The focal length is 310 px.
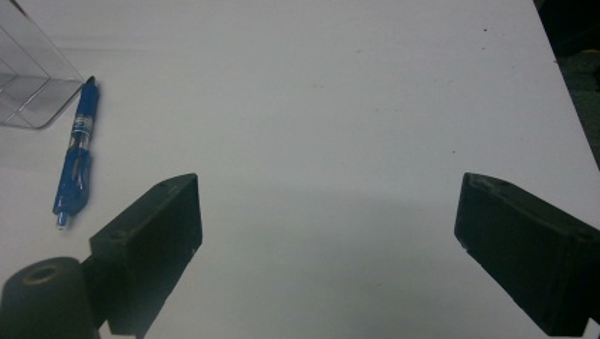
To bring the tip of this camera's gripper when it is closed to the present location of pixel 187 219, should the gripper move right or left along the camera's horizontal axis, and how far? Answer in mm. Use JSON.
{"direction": "left", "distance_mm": 41}

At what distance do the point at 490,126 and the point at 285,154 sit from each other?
0.421ft

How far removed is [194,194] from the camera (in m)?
0.092

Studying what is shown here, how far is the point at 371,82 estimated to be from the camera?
0.224 m

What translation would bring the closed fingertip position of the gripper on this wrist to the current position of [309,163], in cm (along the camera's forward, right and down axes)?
(7.8, -0.3, -1.0)

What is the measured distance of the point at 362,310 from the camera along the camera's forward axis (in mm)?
139

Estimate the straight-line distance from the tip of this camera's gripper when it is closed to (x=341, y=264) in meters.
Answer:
0.058

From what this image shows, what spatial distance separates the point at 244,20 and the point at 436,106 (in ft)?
0.658

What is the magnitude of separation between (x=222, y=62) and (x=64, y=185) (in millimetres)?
148

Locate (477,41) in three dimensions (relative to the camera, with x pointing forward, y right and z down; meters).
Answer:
(0.235, 0.137, -0.098)

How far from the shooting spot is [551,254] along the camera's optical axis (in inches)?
2.56

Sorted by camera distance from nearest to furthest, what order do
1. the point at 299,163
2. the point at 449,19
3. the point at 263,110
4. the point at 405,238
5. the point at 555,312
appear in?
1. the point at 555,312
2. the point at 405,238
3. the point at 299,163
4. the point at 263,110
5. the point at 449,19

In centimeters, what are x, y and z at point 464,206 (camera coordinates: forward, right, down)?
(9.4, 5.1, 1.2)

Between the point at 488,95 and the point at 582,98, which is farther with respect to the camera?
the point at 582,98

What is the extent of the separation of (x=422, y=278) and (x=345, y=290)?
0.036 metres

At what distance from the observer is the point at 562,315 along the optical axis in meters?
0.064

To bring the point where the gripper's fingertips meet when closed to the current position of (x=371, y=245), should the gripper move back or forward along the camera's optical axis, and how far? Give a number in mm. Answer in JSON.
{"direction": "forward", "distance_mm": 44}

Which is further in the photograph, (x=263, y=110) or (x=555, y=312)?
(x=263, y=110)

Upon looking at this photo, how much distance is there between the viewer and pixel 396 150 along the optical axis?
0.187 metres

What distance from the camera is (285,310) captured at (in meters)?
0.144

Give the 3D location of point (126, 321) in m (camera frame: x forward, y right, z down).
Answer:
(0.065, -0.037, 0.032)

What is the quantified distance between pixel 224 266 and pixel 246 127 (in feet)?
0.316

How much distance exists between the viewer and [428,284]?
14.2 centimetres

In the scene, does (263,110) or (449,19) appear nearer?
(263,110)

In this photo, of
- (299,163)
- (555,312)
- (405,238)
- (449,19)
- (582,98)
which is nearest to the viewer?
(555,312)

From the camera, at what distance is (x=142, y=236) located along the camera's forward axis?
0.066 meters

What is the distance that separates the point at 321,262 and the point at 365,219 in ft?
0.107
